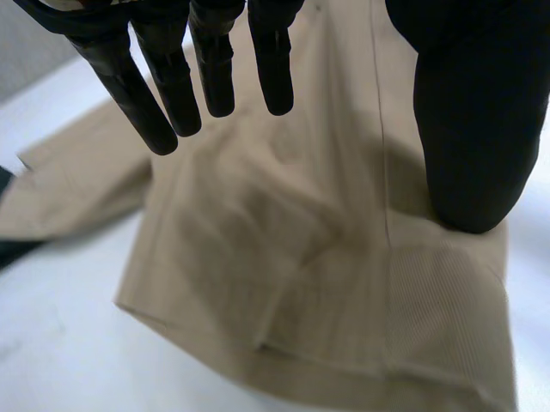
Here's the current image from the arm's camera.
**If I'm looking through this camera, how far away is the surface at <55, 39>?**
Maybe 63 cm.

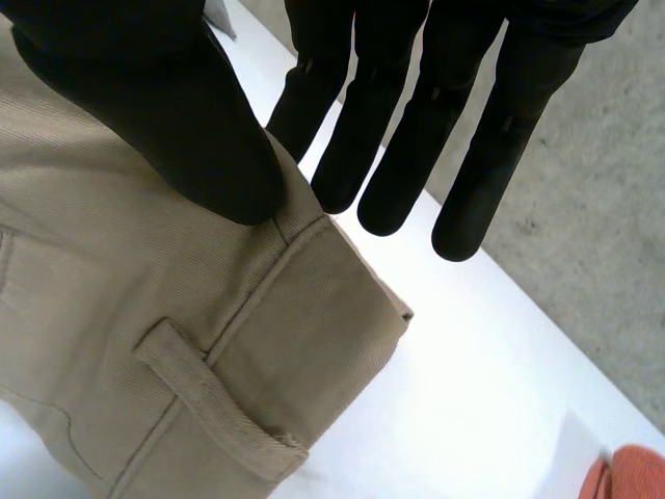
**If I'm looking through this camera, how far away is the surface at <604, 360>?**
Maybe 57 cm.

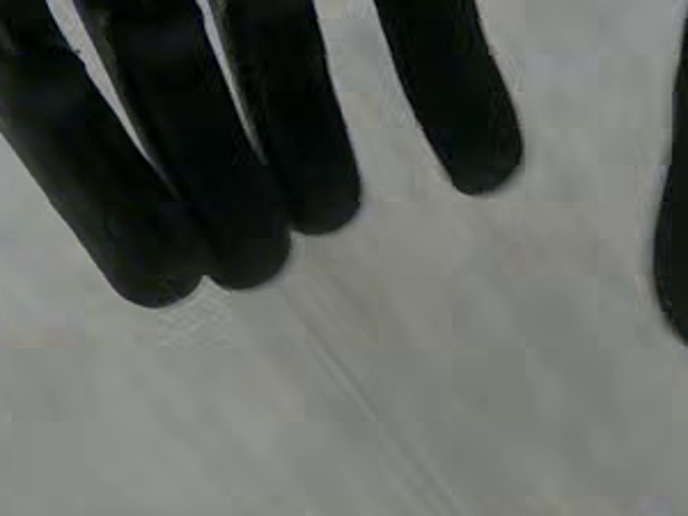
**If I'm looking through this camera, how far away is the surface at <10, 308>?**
Maybe 56 cm.

